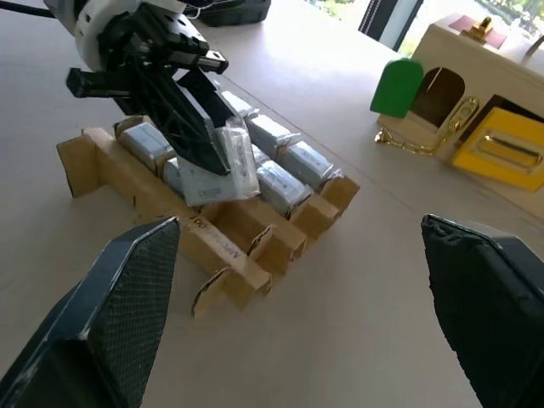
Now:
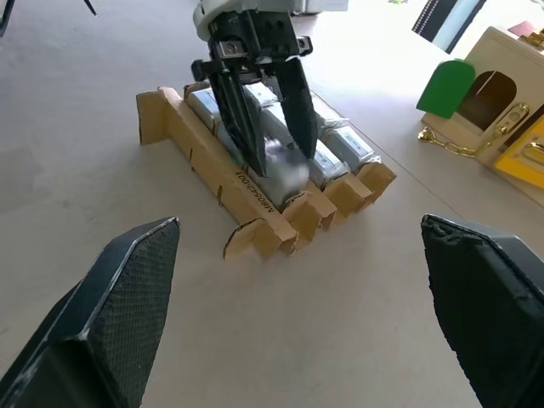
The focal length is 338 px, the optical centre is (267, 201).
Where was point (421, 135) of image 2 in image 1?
[377, 137]
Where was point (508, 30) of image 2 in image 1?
[449, 26]
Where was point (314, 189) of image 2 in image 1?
[279, 219]
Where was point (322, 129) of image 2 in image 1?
[275, 149]
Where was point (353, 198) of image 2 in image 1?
[321, 220]
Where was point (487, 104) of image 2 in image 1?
[438, 101]
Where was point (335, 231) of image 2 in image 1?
[305, 257]
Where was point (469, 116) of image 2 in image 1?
[422, 113]
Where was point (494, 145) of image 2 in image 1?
[449, 141]
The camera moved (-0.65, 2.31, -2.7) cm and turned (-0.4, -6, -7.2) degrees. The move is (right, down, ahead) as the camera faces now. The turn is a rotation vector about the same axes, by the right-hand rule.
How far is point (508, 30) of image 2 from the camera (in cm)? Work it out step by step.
Match in image 1: (449, 26)
Lens distortion: small
Without the rotation = (449, 26) rotated by (0.4, 6, 7.2) degrees = (521, 39)
Parallax in x = 521 - 508 = 13 px
Pixels from centre = 521 - 267 = 254 px
Depth = (focal length * move right - pixels from centre * move ahead) / parallax = (338 * (-0.65) - 254 * (-2.7)) / 13 = (-219.7 - (-685.8)) / 13 = 466.1 / 13 = 35.9 cm
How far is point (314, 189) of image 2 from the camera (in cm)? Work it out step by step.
Match in image 1: (279, 219)
Lens distortion: small
Without the rotation = (279, 219) rotated by (0.4, 6, 7.2) degrees = (312, 220)
Parallax in y = 220 - 189 = 31 px
Pixels from centre = 220 - 201 = 19 px
Depth = (focal length * move down - pixels from centre * move ahead) / parallax = (338 * 2.31 - 19 * (-2.7)) / 31 = (780.78 - (-51.3)) / 31 = 832.08 / 31 = 26.8 cm
